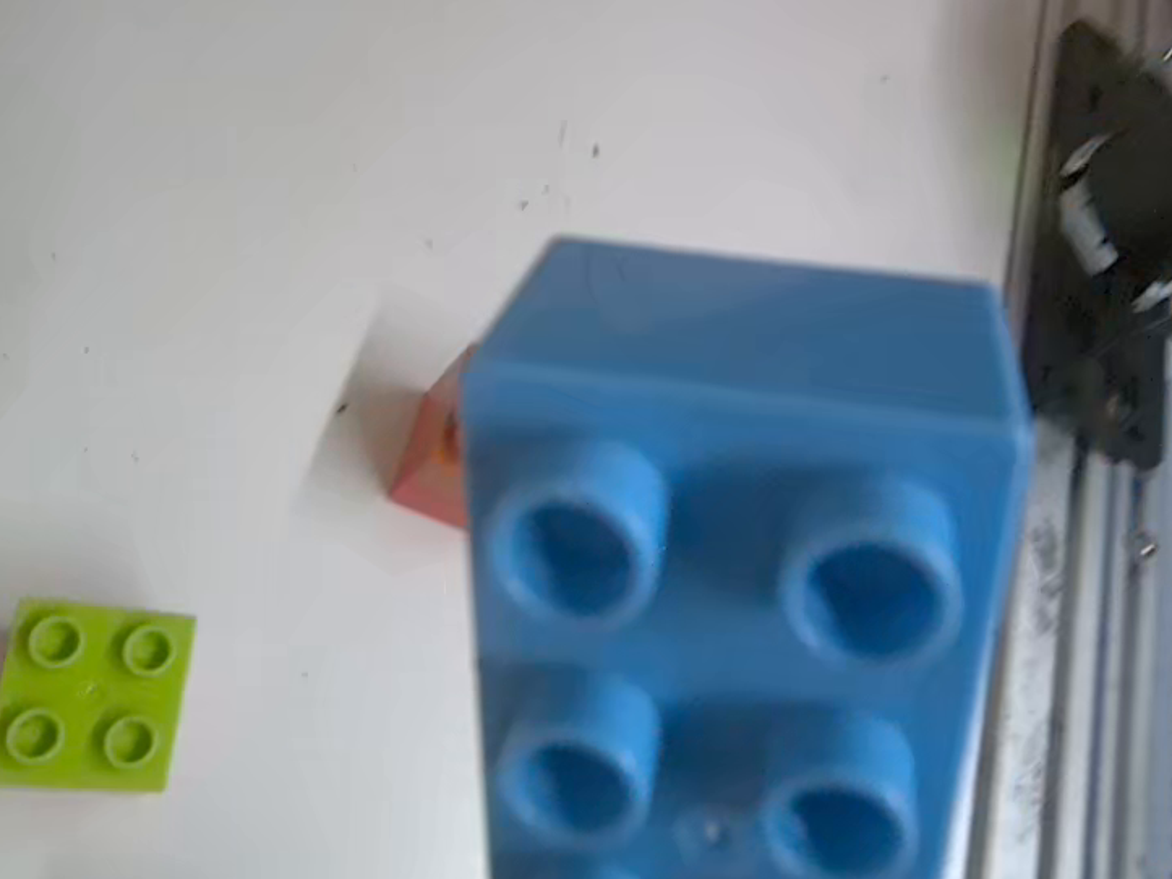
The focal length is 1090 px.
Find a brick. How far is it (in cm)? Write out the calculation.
Position in the image: (739, 681)
Opposite edges: (478, 698), (969, 751)
Apparent size = √((969 - 478)² + (751 - 698)²) = 494 px
Real size ≈ 3.2 cm
Distance = focal length · real size / apparent size = 1090 · 3.2 / 494 = 7.1 cm
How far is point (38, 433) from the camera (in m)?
0.25
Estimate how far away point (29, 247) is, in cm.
26.0
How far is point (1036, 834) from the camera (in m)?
0.36
